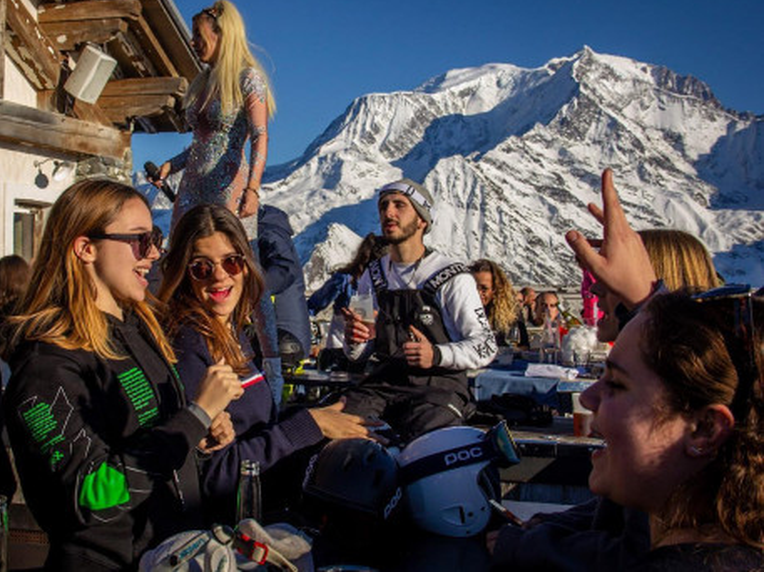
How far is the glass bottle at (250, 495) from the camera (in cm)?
222.5
